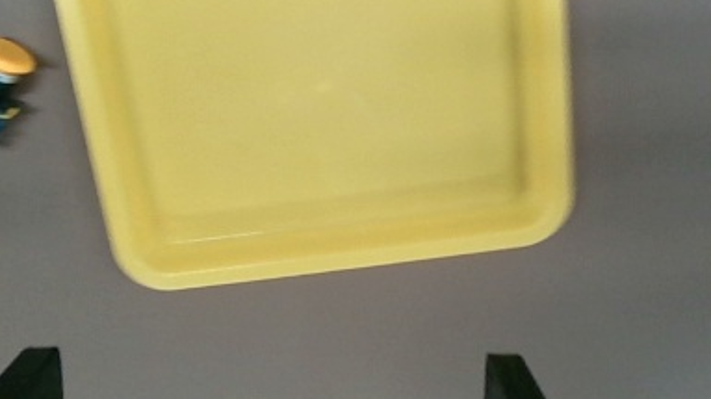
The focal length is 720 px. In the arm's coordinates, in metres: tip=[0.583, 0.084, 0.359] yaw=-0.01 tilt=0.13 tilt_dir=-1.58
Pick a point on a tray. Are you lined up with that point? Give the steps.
Tray: pixel (316, 99)
Going straight down, the gripper lands at: (308, 70)
Error right in the picture: about 0.006 m
Error up in the picture: about -0.022 m
Picture right, in the arm's axes = (cos(yaw), sin(yaw)) = (cos(-0.01), sin(-0.01)) = (1.000, -0.010)
Picture up, in the arm's axes = (-sin(yaw), cos(yaw)) = (0.010, 1.000)
Move = error right * picture right + error up * picture up = 0.006 * (1.000, -0.010) + (-0.022) * (0.010, 1.000) = (0.006, -0.022) m
Target = tip + move = (0.583, 0.084) + (0.006, -0.022) = (0.589, 0.062) m
Distance to move = sqrt(0.006^2 + (-0.022)^2) = 0.023 m
Lined up (within 0.02 m)? 0.023 >= 0.02, so no
